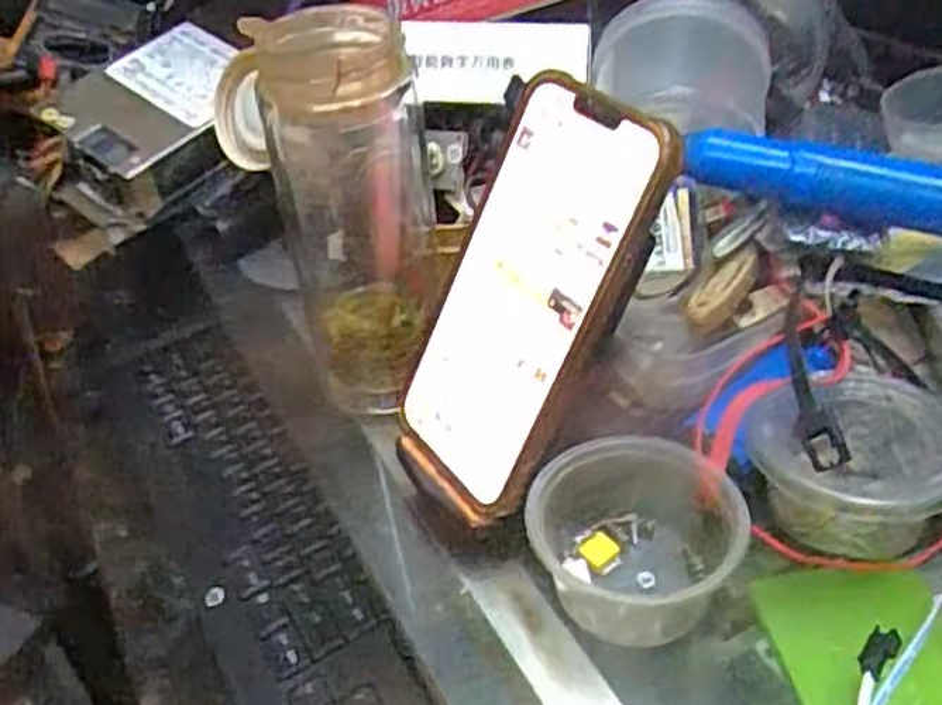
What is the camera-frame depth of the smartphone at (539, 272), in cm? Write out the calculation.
Edges: (616, 99), (449, 512)
True span across the view ~ 17.4 cm
Apparent span = sqrt((616 - 449)**2 + (512 - 99)**2) = 445 px
Focal length ~ 940 px
Depth = focal length * true span / apparent span = 940 * 17.4 / 445 = 36.8 cm
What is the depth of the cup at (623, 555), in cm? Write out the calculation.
Edges: (527, 538), (751, 538)
True span across the view ~ 8.6 cm
Apparent span = 751 - 527 = 224 px
Depth = focal length * true span / apparent span = 940 * 8.6 / 224 = 36.1 cm
